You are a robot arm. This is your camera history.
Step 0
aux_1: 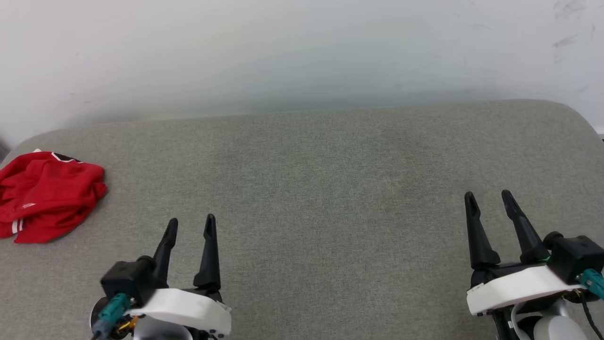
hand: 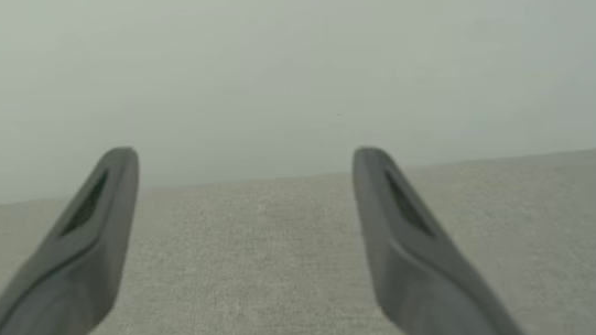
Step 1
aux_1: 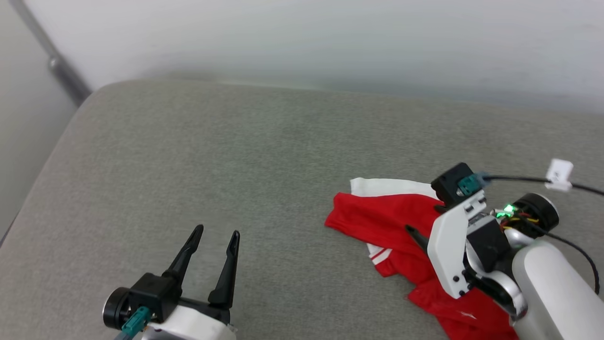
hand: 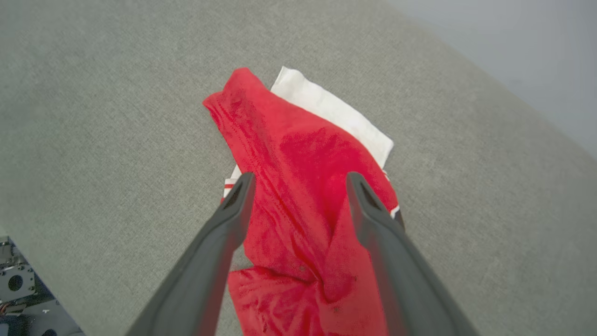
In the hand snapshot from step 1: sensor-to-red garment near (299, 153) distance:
16.0 cm
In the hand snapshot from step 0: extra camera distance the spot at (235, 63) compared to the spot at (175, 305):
28.4 cm
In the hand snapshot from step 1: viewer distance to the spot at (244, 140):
19.3 cm
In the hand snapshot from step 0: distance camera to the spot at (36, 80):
63.9 cm
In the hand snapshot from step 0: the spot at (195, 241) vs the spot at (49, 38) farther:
the spot at (49, 38)
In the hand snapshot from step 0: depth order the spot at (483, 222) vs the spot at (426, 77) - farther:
the spot at (426, 77)
